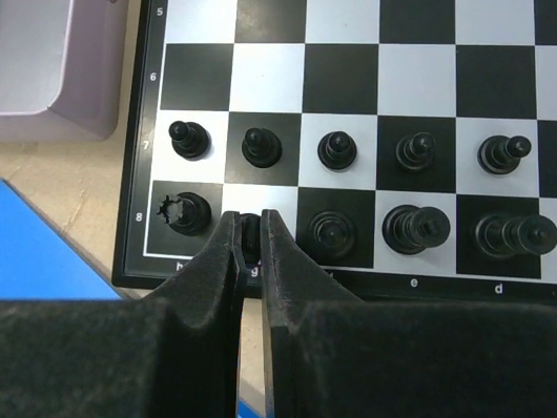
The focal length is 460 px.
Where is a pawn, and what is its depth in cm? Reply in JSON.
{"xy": [502, 150], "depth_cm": 17.2}
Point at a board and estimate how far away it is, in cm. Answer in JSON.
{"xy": [383, 26], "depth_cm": 19.5}
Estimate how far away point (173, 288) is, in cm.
8.4
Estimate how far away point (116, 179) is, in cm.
21.8
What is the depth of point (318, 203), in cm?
18.8
